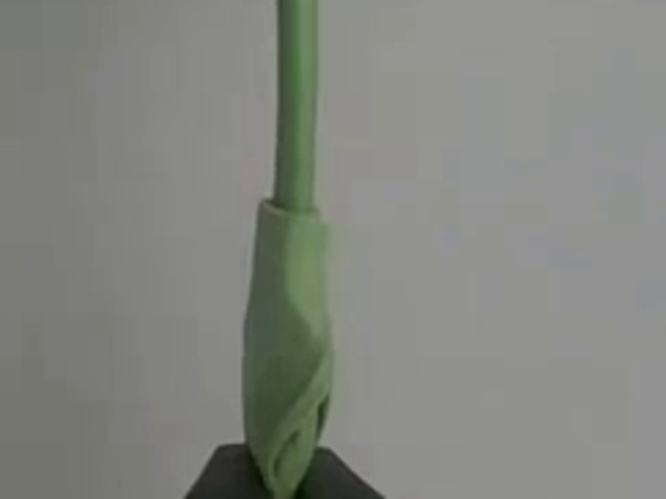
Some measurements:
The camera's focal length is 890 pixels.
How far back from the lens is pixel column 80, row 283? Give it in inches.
Roughly 9 inches
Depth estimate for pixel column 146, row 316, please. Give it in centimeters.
Roughly 24 centimeters
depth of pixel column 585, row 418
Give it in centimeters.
Roughly 28 centimeters
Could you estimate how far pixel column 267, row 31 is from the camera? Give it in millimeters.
Roughly 254 millimeters
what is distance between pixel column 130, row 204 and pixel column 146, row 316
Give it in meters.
Roughly 0.03 meters
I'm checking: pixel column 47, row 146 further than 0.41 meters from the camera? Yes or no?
No
